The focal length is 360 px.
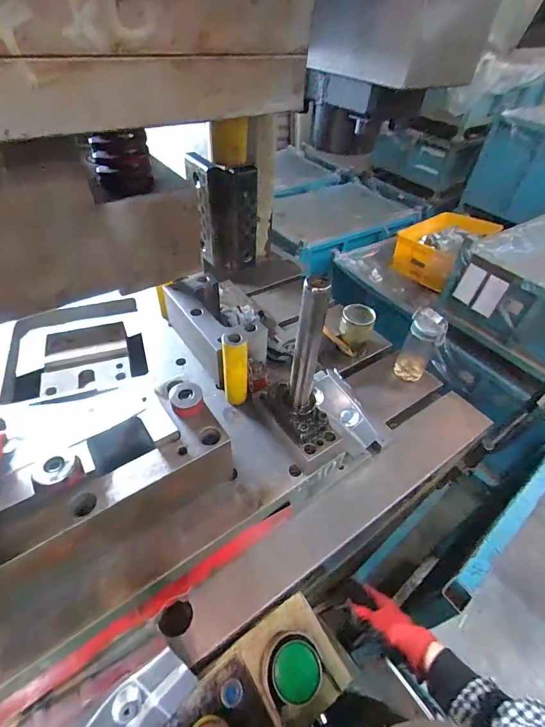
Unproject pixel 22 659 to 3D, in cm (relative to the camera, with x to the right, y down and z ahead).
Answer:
(-28.5, 33.7, 40.9)

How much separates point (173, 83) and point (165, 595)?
1.801 feet

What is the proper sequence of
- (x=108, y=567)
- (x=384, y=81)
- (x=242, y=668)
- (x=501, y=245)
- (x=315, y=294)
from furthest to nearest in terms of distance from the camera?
(x=501, y=245)
(x=242, y=668)
(x=108, y=567)
(x=315, y=294)
(x=384, y=81)

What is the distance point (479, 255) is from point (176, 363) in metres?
1.388

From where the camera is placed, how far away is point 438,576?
4.845 feet

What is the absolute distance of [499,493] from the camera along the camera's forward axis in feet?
3.805

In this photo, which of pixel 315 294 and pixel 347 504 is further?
pixel 347 504

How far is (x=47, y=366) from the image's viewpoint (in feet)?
2.532

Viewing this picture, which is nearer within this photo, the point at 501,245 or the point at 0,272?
the point at 0,272

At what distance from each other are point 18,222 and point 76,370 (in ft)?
2.086

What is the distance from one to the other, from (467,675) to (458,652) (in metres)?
0.760

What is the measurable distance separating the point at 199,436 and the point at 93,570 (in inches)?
7.99

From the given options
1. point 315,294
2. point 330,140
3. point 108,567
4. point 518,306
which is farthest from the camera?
point 518,306

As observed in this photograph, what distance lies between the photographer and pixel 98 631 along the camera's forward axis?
1.458 feet

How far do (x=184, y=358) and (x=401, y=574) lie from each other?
1.449 m

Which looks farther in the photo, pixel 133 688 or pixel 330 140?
pixel 133 688

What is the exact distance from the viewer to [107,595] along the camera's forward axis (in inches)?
16.99

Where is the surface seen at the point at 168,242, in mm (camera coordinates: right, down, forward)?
(-85, -99, 294)

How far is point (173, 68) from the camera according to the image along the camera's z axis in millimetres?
152

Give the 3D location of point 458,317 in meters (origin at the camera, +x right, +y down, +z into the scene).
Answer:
(0.920, -0.227, 1.778)

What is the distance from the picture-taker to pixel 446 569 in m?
1.453

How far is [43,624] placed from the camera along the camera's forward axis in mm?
423

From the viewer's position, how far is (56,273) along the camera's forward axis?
0.206 metres
